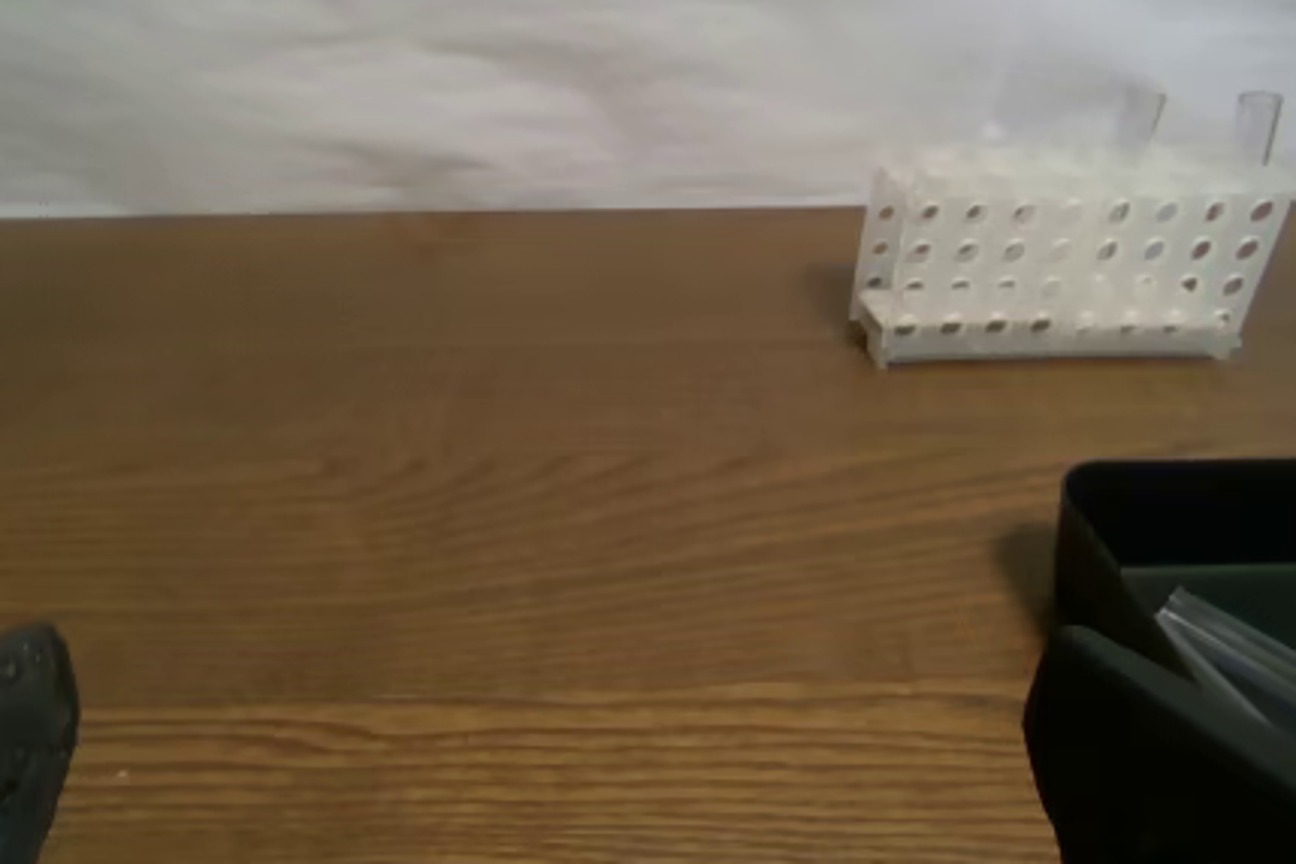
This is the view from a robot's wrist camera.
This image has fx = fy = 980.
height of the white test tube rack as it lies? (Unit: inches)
3.6 inches.

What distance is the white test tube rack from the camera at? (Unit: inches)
17.6 inches.

